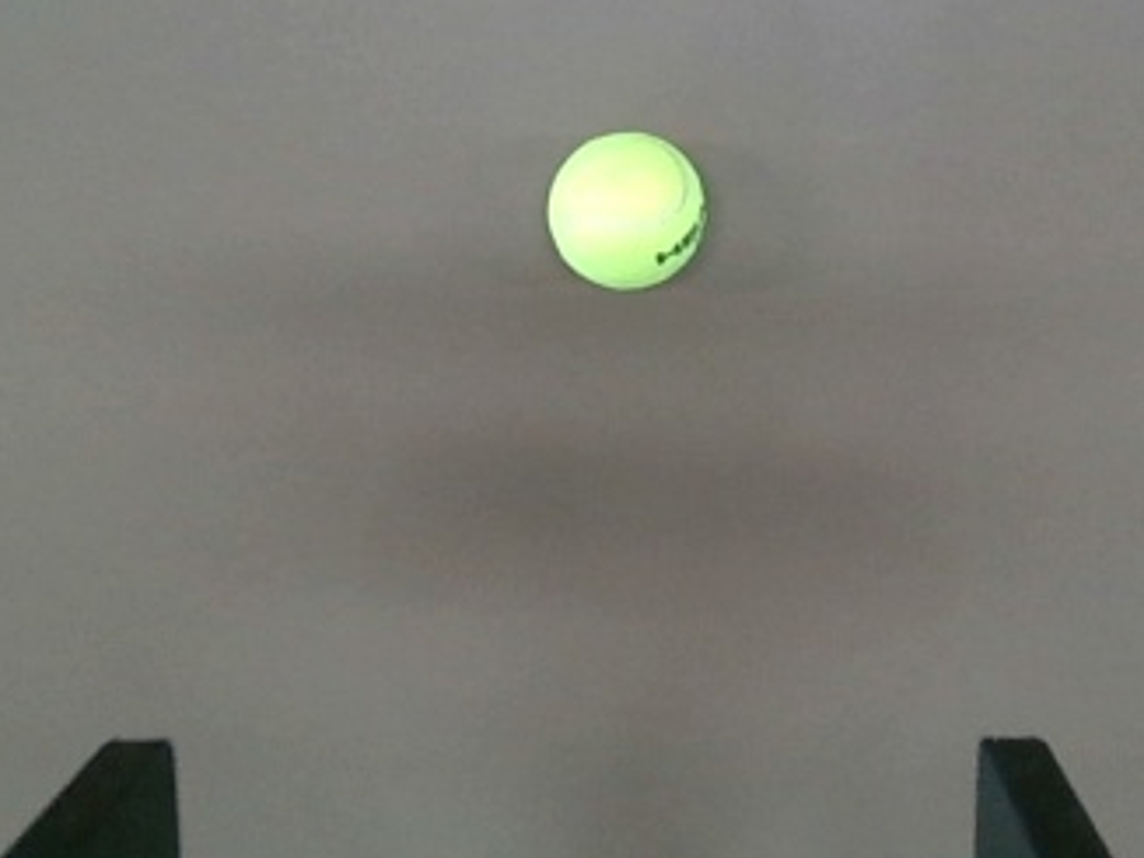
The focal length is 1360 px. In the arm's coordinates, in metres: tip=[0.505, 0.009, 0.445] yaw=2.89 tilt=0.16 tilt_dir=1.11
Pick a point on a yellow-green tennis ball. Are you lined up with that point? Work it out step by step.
Yellow-green tennis ball: at (631, 194)
Going straight down, the gripper lands at: (674, 165)
Offset right in the picture ≈ -0.017 m
Offset up in the picture ≈ -0.010 m
Picture right, in the arm's axes = (cos(yaw), sin(yaw)) = (cos(2.89), sin(2.89)) = (-0.969, 0.249)
Picture up, in the arm's axes = (-sin(yaw), cos(yaw)) = (-0.249, -0.969)
Move = offset right × picture right + offset up × picture up = -0.017 × (-0.969, 0.249) + (-0.010) × (-0.249, -0.969) = (0.019, 0.005) m
New position = tip + move = (0.505, 0.009) + (0.019, 0.005) = (0.524, 0.014) m
Length of the move = √(0.019² + 0.005²) = 0.01965 m
Lined up (within 0.02 m)? 0.01965 < 0.02, so yes
